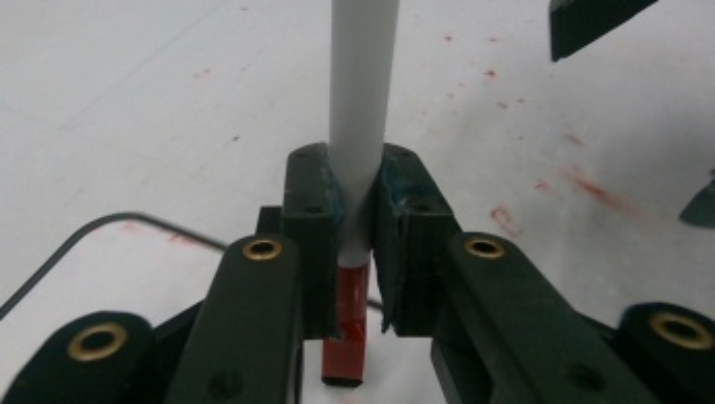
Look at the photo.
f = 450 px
- Q: distance between point [372, 208] and point [419, 280]? (in centimeters)
- 2.3 cm
- How much distance separates the camera from the white marker? (in centimeters)
(Use 'NOT_FOUND' if it's out of view.)
- 8.4 cm
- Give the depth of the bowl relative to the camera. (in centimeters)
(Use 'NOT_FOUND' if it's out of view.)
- NOT_FOUND
- What's the distance to point [599, 56] from the camera position? (in centimeters)
- 27.2 cm
- Do you have the red cap in sight?
- Yes
